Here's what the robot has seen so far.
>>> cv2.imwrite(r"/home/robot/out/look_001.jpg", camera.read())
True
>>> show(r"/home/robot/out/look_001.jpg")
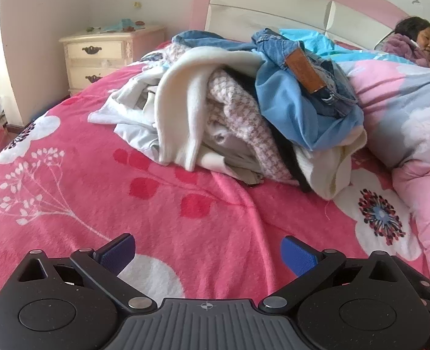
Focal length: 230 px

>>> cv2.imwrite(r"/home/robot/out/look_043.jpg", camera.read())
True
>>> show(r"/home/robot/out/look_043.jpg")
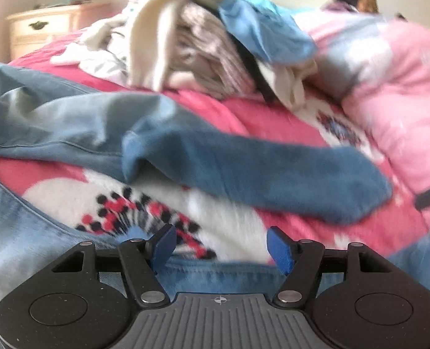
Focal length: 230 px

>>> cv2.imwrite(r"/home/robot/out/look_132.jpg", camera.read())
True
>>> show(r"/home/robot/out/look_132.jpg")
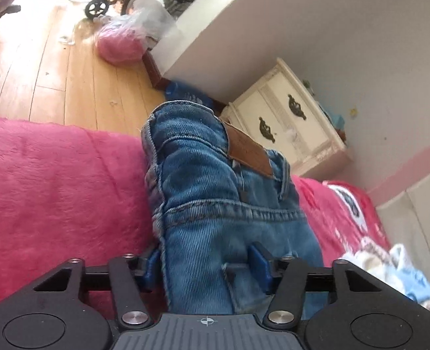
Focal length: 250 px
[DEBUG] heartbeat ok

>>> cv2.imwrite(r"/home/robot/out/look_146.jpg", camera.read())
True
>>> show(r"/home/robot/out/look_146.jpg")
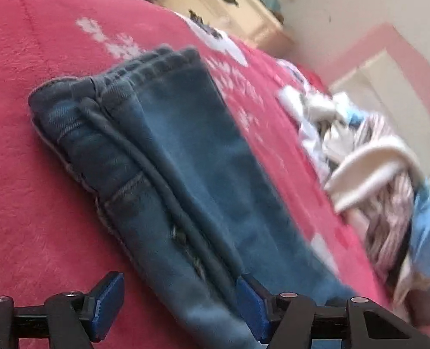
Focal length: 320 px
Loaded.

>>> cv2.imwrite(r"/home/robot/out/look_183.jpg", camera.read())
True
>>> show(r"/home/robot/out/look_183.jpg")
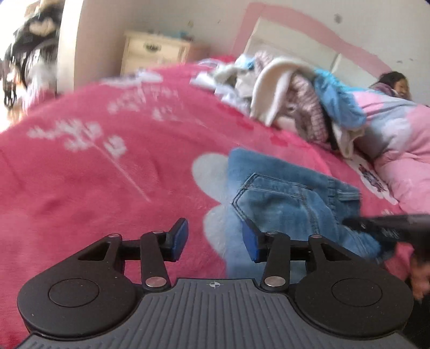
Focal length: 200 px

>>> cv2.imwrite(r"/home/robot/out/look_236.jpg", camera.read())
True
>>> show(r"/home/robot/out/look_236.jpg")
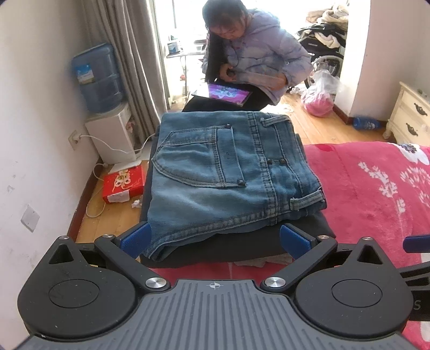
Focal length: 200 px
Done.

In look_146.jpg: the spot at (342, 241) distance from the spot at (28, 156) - 496 millimetres
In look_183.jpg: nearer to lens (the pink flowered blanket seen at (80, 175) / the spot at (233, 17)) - The pink flowered blanket seen at (80, 175)
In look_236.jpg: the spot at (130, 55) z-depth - 827 millimetres
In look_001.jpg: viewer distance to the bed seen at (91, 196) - 310 millimetres
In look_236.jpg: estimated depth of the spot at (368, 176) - 402 millimetres
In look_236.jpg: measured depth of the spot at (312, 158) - 449 millimetres
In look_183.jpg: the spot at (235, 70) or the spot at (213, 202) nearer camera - The spot at (213, 202)
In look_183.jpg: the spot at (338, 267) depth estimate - 62 millimetres
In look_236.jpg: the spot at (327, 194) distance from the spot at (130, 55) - 1039 millimetres
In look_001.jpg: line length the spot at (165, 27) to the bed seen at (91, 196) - 1235 millimetres
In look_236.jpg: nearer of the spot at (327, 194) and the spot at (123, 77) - The spot at (327, 194)
